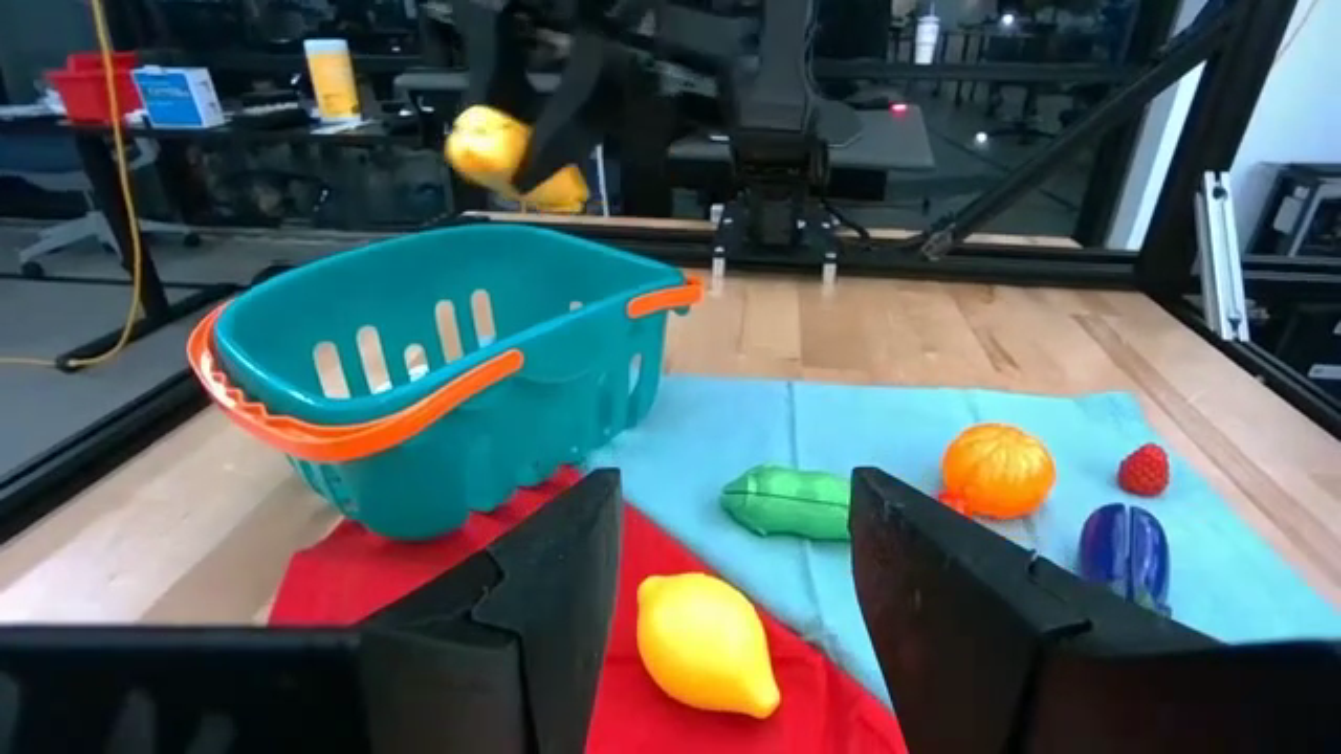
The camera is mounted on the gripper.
Tell me how wide the yellow fruit at pixel (700, 629) is. Don't use digits.

Four centimetres.

Judging from the image, how far is the yellow lemon at pixel (491, 137) from the yellow fruit at pixel (700, 629)? Don't use digits.

Twenty-three centimetres.

How far away does the purple eggplant sit from the point where this was shot? Don't use digits.

Twenty-eight centimetres.

Camera-to-cucumber range? Don't use digits.

Thirty-two centimetres.

